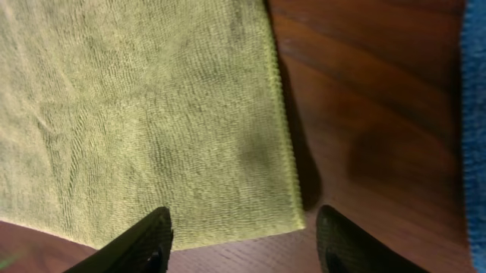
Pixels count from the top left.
Prompt: camera to the blue cloth at <473, 39> distance pls
Response: ~8.1 cm.

Prompt: How far to the left or right of where the gripper is pointing is the blue cloth at <473, 39>?
Response: 7.7 cm to the right.

Prompt: How far is the blue cloth at <473, 39> displaced vertically from the end effector's aim, in the end effector frame?
Response: 6.6 cm up.

